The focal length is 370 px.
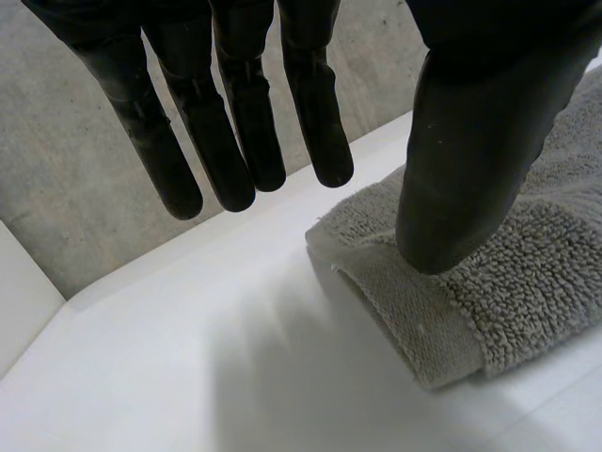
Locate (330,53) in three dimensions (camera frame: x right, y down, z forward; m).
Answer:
(0.047, -0.286, 0.598)

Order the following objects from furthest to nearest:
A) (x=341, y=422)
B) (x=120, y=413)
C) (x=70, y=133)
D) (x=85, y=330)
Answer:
(x=70, y=133)
(x=85, y=330)
(x=120, y=413)
(x=341, y=422)

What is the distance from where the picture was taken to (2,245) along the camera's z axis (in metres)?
0.490

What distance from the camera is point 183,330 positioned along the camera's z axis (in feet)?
0.883

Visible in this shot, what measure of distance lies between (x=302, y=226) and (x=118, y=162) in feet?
1.174

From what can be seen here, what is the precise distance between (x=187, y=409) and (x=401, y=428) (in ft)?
0.372

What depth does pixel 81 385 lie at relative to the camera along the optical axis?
0.267m

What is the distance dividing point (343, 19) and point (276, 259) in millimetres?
469

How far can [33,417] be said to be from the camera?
26.0 centimetres

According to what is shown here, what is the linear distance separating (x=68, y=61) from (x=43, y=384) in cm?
43.0

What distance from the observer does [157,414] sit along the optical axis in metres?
0.194

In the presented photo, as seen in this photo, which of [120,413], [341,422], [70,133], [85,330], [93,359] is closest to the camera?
[341,422]

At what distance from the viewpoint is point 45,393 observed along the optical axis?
0.941 ft

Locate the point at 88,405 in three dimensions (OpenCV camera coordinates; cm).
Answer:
(-13.8, 11.4, 23.7)

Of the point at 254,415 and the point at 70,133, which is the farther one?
the point at 70,133

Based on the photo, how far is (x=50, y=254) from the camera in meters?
0.558

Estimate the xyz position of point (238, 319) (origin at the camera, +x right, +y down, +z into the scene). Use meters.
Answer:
(-0.042, 0.060, 0.245)

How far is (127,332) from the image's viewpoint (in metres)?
0.317

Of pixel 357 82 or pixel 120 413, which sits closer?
pixel 120 413

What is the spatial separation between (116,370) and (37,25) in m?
0.490

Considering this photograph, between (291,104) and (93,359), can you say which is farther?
(291,104)

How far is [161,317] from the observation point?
12.27 inches

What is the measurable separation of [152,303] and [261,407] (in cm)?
22.8
